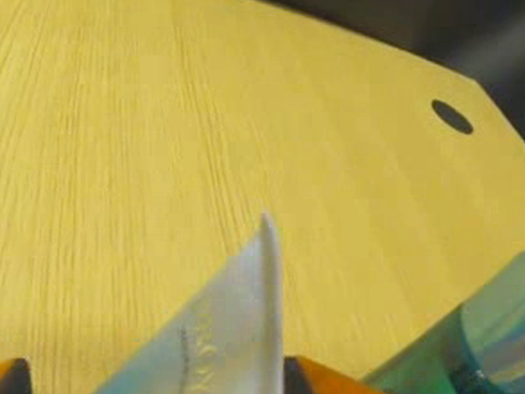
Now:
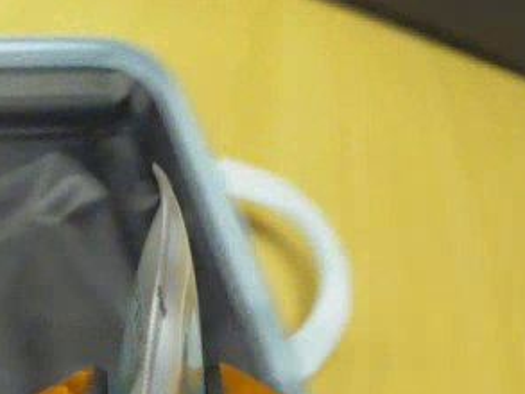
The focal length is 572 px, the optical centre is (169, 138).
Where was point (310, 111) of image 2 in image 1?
out of view
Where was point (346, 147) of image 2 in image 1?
out of view
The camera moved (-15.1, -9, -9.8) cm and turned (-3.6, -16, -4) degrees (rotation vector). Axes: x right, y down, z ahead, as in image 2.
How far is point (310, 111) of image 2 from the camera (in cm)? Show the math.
Same point in image 1: out of view, so can't triangulate
Depth ≈ 46.3 cm
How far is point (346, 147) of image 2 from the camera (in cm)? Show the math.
Same point in image 1: out of view, so can't triangulate
Depth ≈ 44.2 cm
